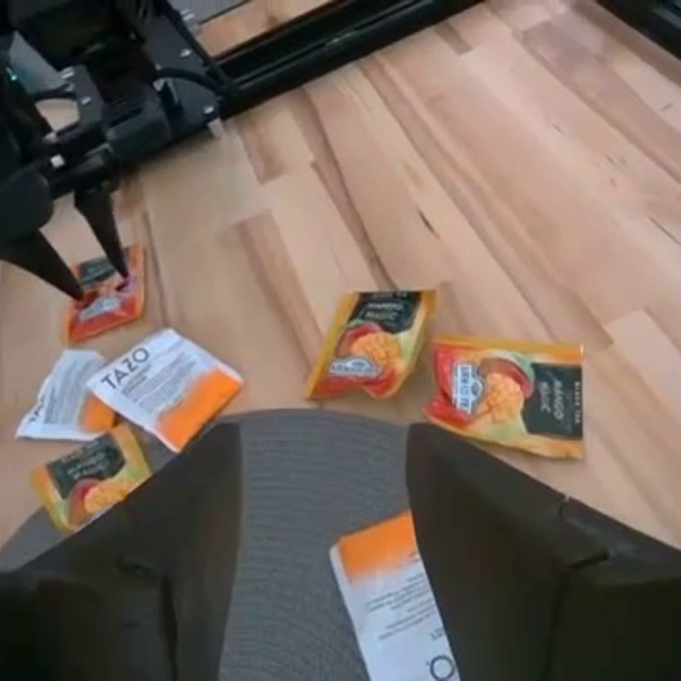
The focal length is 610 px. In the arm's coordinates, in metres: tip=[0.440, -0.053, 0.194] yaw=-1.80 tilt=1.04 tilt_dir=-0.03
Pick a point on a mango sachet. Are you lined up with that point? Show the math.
Mango sachet: pixel (377, 333)
Where the gripper would land if lowered straight down: (446, 657)
Error right in the picture ≈ -0.011 m
Error up in the picture ≈ 0.166 m
Picture right, in the arm's axes = (cos(yaw), sin(yaw)) = (cos(-1.80), sin(-1.80)) = (-0.227, -0.974)
Picture up, in the arm's axes = (-sin(yaw), cos(yaw)) = (0.974, -0.227)
Move = error right * picture right + error up * picture up = -0.011 * (-0.227, -0.974) + 0.166 * (0.974, -0.227) = (0.164, -0.027) m
Goal = tip + move = (0.440, -0.053) + (0.164, -0.027) = (0.604, -0.080) m
Distance to move = sqrt(0.164^2 + (-0.027)^2) = 0.166 m
Lined up (within 0.02 m)? 0.166 >= 0.02, so no
